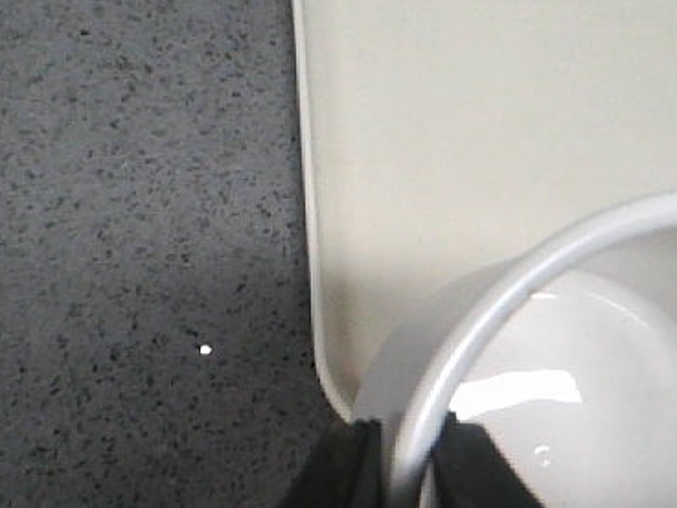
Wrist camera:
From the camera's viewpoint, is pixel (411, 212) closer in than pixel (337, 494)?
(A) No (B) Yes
A
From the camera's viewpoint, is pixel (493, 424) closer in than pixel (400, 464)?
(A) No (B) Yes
A
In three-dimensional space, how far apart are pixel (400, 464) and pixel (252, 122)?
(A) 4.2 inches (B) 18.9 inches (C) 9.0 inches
C
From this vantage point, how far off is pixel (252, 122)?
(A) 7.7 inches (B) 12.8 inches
B
